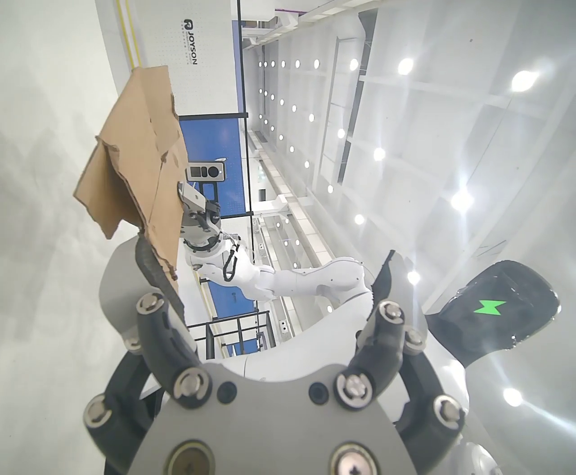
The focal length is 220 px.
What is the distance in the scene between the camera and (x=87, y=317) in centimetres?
28.4

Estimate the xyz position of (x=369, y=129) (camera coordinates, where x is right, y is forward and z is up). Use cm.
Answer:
(212.6, 476.9, 253.1)

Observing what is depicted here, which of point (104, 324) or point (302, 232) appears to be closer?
point (104, 324)

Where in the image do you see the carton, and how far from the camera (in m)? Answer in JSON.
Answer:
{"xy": [136, 165], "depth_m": 0.139}

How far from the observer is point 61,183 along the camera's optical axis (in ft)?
0.853

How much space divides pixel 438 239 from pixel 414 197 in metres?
0.921

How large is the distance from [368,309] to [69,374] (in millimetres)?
504

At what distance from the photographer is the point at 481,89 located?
287.3cm

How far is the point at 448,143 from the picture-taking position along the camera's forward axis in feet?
11.395

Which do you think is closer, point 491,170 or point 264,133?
point 491,170

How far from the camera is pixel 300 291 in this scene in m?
0.628

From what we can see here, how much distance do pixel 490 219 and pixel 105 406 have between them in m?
4.705

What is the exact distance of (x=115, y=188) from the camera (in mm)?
125

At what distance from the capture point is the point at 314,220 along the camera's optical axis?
22.191 feet

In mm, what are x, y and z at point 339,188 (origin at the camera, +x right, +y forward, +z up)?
(1771, 5864, 1449)

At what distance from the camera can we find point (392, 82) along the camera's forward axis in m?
3.993

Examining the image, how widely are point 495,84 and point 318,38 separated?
4.437 meters

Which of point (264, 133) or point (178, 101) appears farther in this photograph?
point (264, 133)
